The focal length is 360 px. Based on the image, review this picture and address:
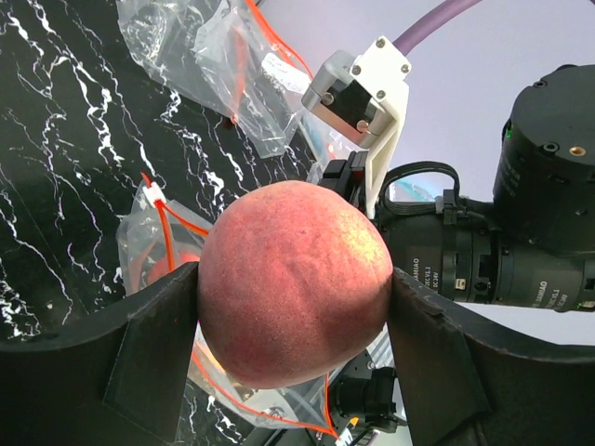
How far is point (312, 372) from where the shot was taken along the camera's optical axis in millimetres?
124

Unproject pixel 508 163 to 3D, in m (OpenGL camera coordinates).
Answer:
(0.083, 0.025, -0.142)

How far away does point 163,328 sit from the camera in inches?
3.99

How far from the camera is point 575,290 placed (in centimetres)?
17.0

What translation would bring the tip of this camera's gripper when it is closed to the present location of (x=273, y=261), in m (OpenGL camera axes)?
(-0.006, 0.008, 0.033)

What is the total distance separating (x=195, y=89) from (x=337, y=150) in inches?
12.70

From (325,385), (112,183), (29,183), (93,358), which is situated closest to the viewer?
(93,358)

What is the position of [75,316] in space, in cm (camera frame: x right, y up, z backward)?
(-25.5, -10.3, -40.9)

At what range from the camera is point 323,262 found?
117mm

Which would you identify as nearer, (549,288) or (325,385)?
(549,288)

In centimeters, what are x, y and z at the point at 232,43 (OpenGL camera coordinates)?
(-12.1, 33.7, -66.3)

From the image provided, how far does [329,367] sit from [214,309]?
0.04 meters

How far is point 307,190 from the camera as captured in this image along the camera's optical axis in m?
0.13

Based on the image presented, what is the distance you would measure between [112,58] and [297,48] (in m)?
0.40

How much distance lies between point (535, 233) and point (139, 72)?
1.878 ft

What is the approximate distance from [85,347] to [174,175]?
1.661 feet

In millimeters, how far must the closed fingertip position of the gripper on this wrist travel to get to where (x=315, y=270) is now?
34

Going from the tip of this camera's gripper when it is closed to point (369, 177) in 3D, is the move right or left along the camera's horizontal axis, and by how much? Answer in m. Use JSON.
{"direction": "right", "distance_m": 0.036}

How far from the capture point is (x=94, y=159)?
1.537 ft

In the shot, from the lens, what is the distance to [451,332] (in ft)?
0.27

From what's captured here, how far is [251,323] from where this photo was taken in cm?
11.5

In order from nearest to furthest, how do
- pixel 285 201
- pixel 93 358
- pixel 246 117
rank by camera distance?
pixel 93 358, pixel 285 201, pixel 246 117

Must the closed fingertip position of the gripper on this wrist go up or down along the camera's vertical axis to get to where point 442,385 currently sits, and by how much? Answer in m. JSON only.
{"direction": "down", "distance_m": 0.020}

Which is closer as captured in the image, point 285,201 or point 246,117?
point 285,201

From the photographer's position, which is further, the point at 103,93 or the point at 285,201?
the point at 103,93

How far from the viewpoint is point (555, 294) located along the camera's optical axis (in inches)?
6.85

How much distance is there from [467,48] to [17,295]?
0.71 meters
